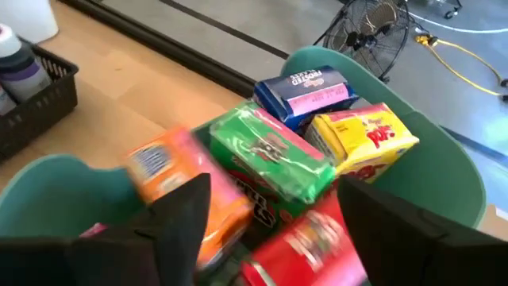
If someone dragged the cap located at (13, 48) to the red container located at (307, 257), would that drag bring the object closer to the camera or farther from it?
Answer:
closer
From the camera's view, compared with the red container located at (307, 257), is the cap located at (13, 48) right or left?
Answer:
left
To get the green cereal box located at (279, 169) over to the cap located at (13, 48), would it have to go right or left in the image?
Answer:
left
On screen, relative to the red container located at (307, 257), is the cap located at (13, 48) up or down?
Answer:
up
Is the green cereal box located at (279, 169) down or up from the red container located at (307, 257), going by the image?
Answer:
up
